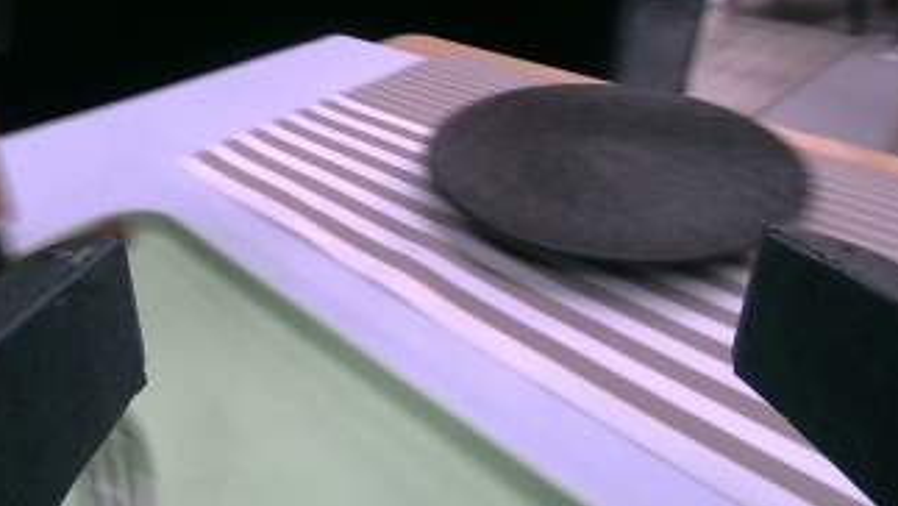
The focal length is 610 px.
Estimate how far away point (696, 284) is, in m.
0.283
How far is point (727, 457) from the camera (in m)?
0.210
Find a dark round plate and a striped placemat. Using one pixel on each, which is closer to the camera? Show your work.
Dark round plate: pixel (596, 170), depth: about 35.7 cm
Striped placemat: pixel (618, 335), depth: about 26.0 cm
Depths: 26.0 < 35.7
Closer to the camera: striped placemat
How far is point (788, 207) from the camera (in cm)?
29.3
